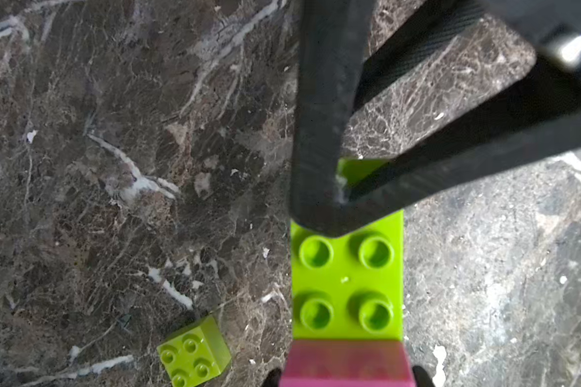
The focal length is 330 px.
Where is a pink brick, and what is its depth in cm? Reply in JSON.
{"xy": [346, 386], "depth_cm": 7.7}
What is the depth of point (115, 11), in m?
0.219
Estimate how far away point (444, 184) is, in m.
0.072
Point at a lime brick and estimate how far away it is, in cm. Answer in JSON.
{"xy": [194, 352], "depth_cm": 20.4}
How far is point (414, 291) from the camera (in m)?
0.219
